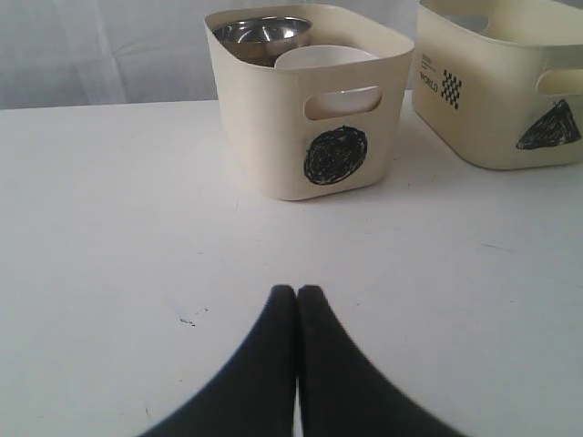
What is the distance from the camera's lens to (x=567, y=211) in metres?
0.449

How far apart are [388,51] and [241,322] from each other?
0.321 meters

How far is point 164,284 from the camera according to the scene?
1.188 feet

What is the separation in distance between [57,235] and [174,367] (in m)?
0.201

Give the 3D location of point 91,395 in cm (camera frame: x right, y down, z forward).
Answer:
(-12.3, 12.2, 28.0)

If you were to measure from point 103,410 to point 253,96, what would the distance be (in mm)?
263

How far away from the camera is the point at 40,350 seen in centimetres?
30.8

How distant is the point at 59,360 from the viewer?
0.992ft

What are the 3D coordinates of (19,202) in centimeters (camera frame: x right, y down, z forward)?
(-27.8, 0.5, 46.6)

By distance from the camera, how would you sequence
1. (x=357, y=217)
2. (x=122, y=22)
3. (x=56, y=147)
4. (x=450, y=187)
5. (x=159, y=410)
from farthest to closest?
(x=122, y=22) → (x=56, y=147) → (x=450, y=187) → (x=357, y=217) → (x=159, y=410)

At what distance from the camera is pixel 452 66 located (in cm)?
51.3

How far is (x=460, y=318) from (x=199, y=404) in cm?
30.3

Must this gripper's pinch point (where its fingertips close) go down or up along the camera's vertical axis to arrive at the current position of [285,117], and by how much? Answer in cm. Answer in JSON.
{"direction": "up", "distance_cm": 10.4}

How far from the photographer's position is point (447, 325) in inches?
12.80

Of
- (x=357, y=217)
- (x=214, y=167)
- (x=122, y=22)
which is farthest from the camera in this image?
(x=122, y=22)

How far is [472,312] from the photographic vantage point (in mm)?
336

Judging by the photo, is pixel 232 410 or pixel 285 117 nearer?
pixel 232 410

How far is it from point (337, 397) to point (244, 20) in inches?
21.48

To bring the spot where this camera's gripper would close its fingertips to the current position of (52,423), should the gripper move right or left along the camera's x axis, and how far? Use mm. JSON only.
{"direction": "left", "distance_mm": 141}

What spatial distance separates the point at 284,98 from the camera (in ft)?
1.270

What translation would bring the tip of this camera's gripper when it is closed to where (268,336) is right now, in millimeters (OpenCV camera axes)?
(-6, -5, -31)

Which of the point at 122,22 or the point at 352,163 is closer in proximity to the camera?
the point at 352,163

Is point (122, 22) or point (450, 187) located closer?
point (450, 187)

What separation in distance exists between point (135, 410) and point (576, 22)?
606 mm

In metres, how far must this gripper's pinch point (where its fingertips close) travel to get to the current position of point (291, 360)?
0.036

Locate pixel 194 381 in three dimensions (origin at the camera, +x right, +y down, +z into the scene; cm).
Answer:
(-6.1, 11.7, 28.8)

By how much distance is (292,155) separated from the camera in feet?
1.397
